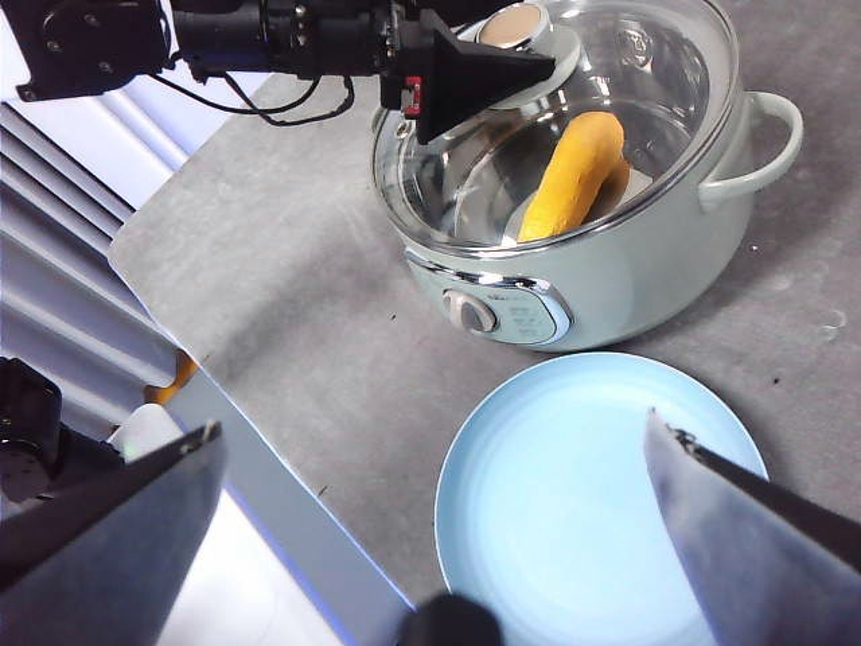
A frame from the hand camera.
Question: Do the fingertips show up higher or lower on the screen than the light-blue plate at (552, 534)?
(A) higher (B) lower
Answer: (A) higher

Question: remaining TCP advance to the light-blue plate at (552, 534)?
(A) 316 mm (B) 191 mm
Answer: (B) 191 mm

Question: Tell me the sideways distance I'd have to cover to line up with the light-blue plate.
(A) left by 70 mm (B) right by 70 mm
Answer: (B) right by 70 mm

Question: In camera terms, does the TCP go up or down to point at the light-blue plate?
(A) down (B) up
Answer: (A) down

